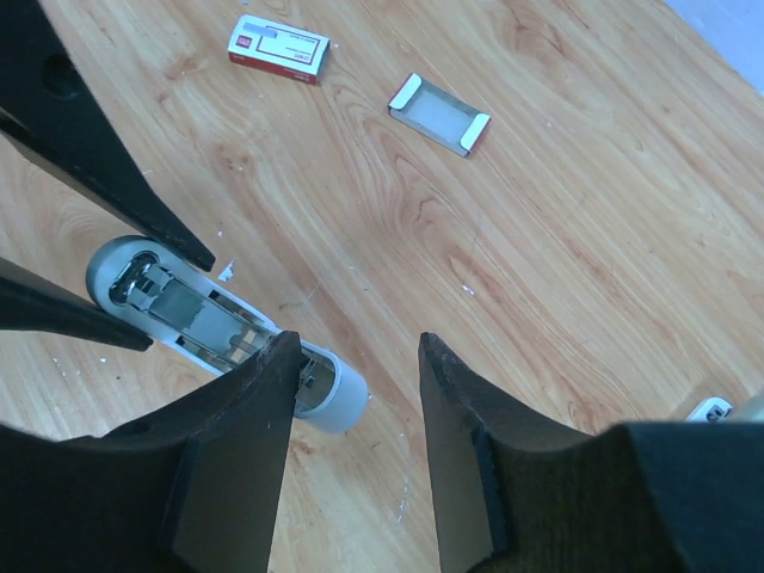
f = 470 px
Question: Which way is the small white box located at (264, 44), left or right of the gripper jaws? Use a full sentence.
Answer: Horizontally, the small white box located at (264, 44) is offset from the gripper to the left.

Question: How much farther forward along the tool axis is the small white box located at (264, 44) than the fingertips, in cm? Use a full sentence.
Answer: The small white box located at (264, 44) lies ahead of the gripper tips, along the gripper axis, by 27.7 cm.

